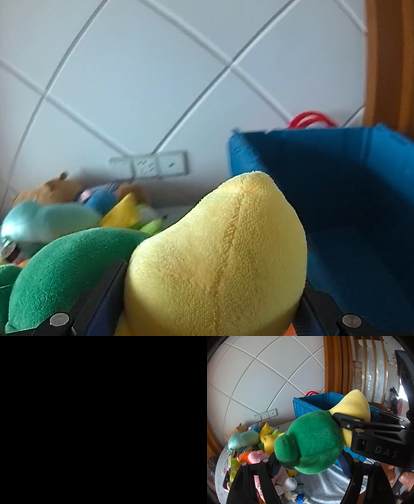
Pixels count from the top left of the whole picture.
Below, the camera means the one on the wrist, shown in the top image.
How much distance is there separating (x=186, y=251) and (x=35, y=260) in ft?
0.291

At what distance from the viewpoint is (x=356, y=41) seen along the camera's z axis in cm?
73.6

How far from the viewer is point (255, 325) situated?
75 mm

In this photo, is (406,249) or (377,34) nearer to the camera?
(406,249)

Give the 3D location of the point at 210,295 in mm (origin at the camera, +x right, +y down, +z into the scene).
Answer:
(1, 38, 74)

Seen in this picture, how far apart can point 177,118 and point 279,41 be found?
39.6cm

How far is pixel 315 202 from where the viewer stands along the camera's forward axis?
675mm

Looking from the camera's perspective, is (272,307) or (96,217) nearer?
(272,307)

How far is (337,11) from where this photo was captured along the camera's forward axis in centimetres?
69.6

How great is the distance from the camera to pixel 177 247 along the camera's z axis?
0.086 m

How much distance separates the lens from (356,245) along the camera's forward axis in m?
0.634

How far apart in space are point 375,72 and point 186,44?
573mm

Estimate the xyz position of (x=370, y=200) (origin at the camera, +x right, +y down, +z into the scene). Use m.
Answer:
(0.442, 0.077, 0.637)

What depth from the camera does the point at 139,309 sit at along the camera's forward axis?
8.2 cm

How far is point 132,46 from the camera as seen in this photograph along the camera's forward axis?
732mm
